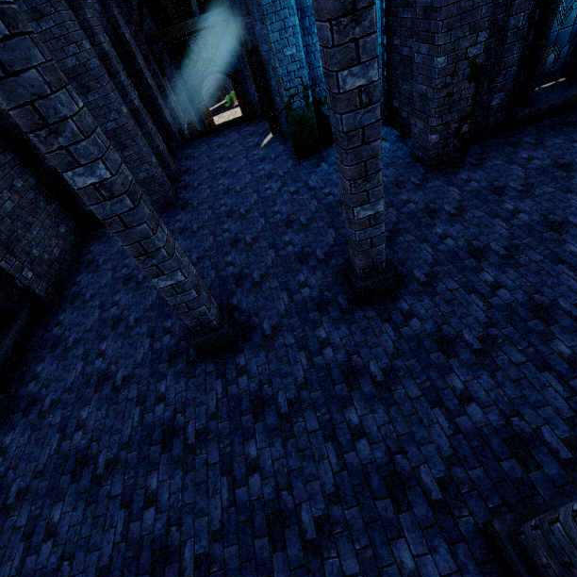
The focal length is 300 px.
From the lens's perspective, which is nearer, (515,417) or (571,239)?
(515,417)

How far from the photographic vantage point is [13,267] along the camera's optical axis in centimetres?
714

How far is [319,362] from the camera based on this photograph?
16.2 feet

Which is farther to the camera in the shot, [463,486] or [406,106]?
[406,106]

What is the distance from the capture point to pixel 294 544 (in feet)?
11.3

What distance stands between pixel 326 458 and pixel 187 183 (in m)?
10.5

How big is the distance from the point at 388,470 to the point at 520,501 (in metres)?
1.33

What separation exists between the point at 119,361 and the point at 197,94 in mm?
23666

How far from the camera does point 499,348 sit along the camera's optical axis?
4.36 m

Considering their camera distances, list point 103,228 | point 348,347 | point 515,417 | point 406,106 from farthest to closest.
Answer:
point 103,228 → point 406,106 → point 348,347 → point 515,417

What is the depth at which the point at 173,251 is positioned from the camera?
4.23 m

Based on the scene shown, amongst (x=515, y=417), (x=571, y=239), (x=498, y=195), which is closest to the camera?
(x=515, y=417)

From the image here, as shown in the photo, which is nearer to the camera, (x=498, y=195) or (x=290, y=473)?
(x=290, y=473)

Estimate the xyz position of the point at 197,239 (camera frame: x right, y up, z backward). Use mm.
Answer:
(-2558, 1388, -8452)

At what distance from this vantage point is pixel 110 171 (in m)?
3.27

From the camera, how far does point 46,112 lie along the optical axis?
9.13 ft

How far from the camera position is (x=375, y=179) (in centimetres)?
398

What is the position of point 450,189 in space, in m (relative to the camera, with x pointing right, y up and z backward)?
(3.78, 2.30, -7.08)

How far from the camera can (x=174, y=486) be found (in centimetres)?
420

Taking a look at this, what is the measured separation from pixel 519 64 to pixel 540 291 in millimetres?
5870

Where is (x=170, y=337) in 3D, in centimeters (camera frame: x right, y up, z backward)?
(-242, -101, -614)

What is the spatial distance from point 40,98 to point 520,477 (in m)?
6.17

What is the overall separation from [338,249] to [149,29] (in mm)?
20889
